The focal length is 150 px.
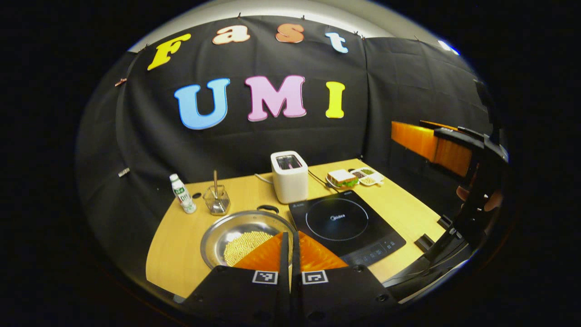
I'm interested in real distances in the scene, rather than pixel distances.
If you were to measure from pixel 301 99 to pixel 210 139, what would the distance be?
610 millimetres

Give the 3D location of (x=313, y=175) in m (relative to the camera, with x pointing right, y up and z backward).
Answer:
(0.103, -0.050, -0.761)

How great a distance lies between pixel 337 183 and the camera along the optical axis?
0.623 m

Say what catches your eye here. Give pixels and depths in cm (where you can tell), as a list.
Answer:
- glass jar (216, 200)
- wooden table (181, 245)
- black induction cooktop (345, 225): 37.1 cm
- steel pot (218, 229): 38.7 cm
- small bottle (182, 194): 46.5 cm
- white toaster (289, 176): 51.4 cm

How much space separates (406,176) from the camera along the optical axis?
2.834 feet

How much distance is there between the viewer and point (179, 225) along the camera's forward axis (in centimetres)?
41.6

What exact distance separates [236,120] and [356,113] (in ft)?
2.737

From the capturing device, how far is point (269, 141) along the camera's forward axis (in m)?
0.881

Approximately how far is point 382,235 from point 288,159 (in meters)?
0.503

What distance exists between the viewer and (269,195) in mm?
652

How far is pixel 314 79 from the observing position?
30.17 inches

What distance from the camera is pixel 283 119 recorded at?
0.844 metres

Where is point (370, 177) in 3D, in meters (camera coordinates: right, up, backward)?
(0.383, -0.061, -0.665)

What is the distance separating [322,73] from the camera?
75.6 cm

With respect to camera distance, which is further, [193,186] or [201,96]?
[193,186]

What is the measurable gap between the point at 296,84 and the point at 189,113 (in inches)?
26.18

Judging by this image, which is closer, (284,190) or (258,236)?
(258,236)

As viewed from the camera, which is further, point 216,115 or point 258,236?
point 216,115
